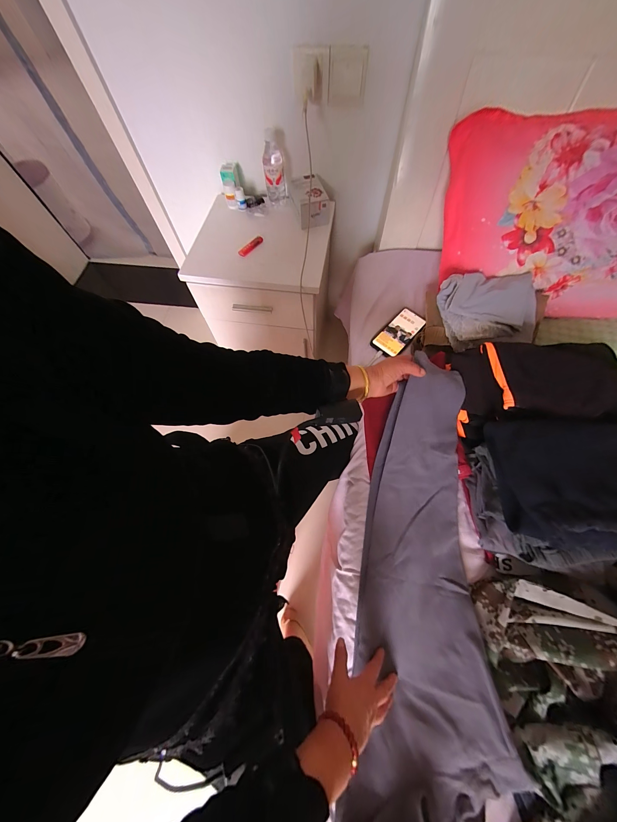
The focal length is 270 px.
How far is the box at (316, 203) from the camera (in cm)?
76.3
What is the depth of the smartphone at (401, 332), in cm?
69.6
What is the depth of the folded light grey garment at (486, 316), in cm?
59.1
